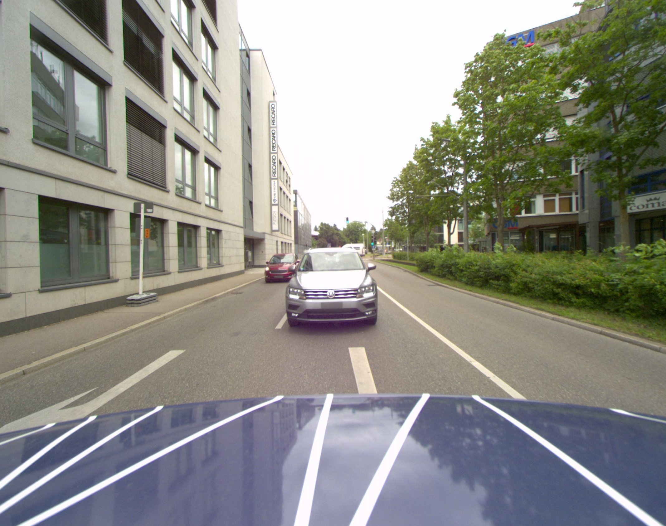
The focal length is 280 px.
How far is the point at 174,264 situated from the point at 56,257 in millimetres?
4542

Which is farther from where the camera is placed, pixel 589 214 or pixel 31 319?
pixel 589 214

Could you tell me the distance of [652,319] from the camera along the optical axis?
17.2 feet

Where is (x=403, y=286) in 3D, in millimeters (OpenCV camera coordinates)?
(3303, 1071, 13475)

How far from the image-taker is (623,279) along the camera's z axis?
556 cm

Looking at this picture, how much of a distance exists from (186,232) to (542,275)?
1314cm

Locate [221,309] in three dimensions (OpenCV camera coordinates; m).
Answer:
(-3.48, 1.44, 8.87)

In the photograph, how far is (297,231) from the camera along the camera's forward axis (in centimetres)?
5445

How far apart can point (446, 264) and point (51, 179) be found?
1390 centimetres

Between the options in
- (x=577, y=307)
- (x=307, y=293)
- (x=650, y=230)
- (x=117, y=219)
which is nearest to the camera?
(x=307, y=293)

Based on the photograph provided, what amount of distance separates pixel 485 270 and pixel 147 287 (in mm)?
11468

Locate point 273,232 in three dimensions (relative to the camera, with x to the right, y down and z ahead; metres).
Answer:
(-6.31, -3.28, 29.64)

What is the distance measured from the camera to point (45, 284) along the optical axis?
20.6ft

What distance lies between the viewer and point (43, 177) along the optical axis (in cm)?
598

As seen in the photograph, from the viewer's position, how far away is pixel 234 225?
58.7 feet

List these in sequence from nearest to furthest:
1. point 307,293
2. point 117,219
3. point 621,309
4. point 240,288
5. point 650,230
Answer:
1. point 307,293
2. point 621,309
3. point 117,219
4. point 240,288
5. point 650,230

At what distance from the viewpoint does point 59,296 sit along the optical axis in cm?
630

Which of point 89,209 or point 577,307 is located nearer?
point 577,307

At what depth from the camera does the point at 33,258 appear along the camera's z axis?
580cm

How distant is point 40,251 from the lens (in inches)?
243

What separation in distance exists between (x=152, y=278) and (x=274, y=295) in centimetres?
421

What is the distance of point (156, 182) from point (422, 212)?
2924cm
